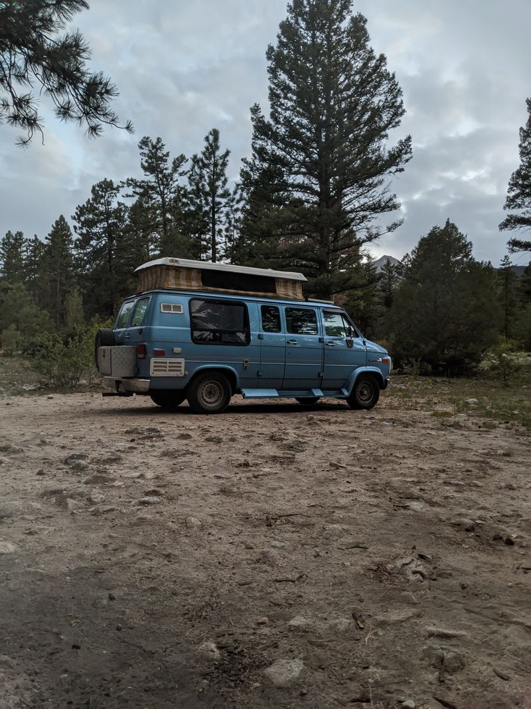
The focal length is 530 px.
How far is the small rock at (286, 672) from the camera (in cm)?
200.8
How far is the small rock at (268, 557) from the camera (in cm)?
303.9
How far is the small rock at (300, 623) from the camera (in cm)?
235.0
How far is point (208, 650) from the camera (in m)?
2.145
